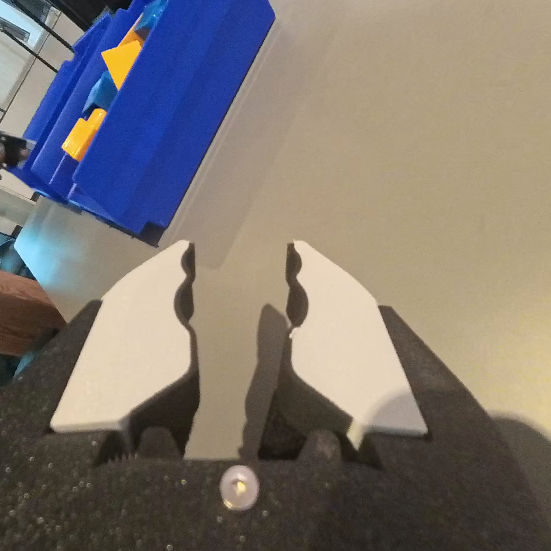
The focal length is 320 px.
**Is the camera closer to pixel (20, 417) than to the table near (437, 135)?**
yes

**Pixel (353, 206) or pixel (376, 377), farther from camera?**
pixel (353, 206)

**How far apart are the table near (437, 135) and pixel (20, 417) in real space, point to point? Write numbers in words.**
twenty-two centimetres

